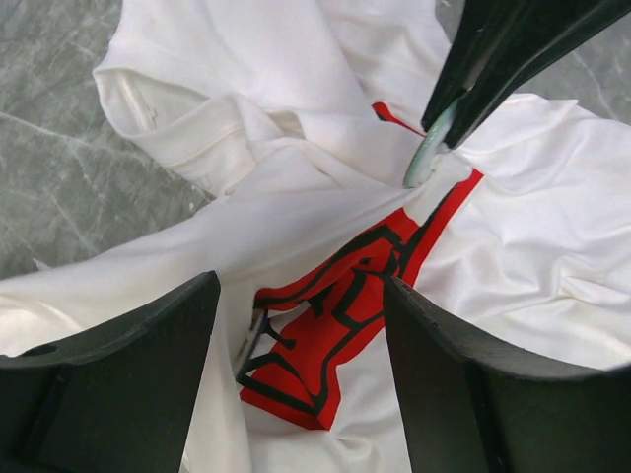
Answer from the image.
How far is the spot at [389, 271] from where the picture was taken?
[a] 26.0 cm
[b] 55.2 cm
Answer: [a] 26.0 cm
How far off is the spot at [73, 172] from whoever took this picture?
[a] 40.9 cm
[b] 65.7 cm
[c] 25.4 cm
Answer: [c] 25.4 cm
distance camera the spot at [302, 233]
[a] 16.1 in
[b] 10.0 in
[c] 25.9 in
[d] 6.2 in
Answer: [d] 6.2 in
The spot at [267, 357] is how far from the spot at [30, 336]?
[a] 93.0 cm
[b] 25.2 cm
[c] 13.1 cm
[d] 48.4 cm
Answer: [c] 13.1 cm
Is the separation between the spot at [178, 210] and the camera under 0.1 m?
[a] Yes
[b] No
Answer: [b] No
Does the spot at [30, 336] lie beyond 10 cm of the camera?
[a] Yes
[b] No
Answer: [a] Yes
